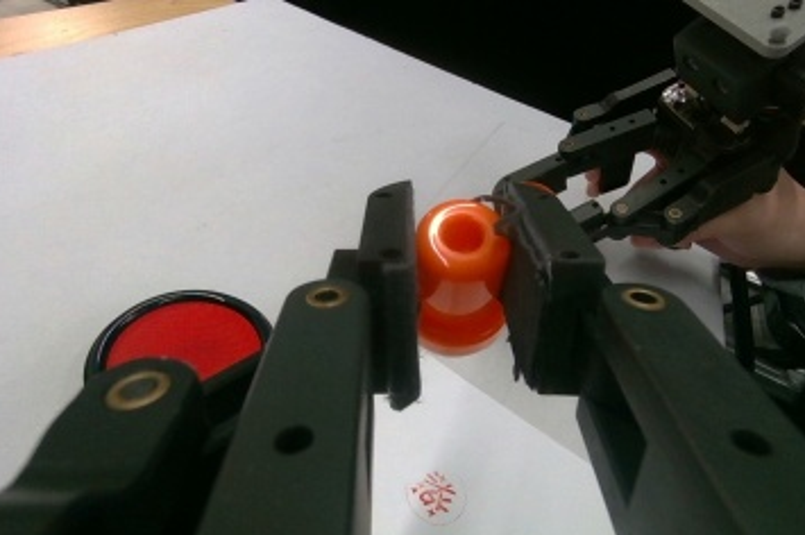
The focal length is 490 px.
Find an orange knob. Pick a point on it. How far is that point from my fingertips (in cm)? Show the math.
Where the fingertips would meet: pixel (445, 250), depth ≈ 10.8 cm
Orange knob: pixel (461, 250), depth ≈ 9.8 cm
Forward = object depth − fingertip depth = 9.8 − 10.8 = -1.0 cm
Right of the fingertips ≈ 0.3 cm
Down from the fingertips ≈ 0.0 cm
Straight-line distance = √(forward² + right² + down²) = √((-1.0)² + 0.3² + 0.0²) = 1.0 cm
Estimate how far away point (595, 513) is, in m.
0.198
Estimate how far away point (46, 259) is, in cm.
22.0
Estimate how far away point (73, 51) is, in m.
0.348
